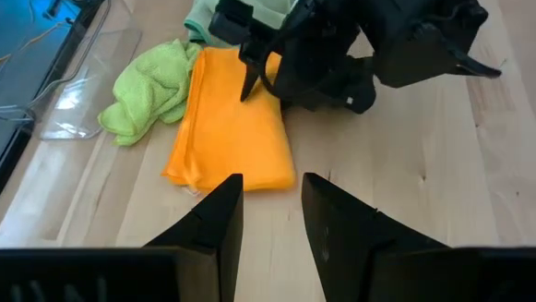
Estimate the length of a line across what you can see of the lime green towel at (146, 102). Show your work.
Physical span ≈ 16.6 cm
Opposite edges: (125, 145), (178, 39)
Span in pixels = √((178 − 125)² + (145 − 39)²) = 119 px
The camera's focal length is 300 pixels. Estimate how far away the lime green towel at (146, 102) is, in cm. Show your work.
Depth = focal length × physical span ÷ span in pixels = 300 × 16.6 ÷ 119 = 41.8 cm
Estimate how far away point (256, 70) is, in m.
0.31
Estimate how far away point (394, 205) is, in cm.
28.2
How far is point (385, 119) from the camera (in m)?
0.33
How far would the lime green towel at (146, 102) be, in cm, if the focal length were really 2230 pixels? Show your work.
Depth = focal length × physical span ÷ span in pixels = 2230 × 16.6 ÷ 119 = 311.1 cm
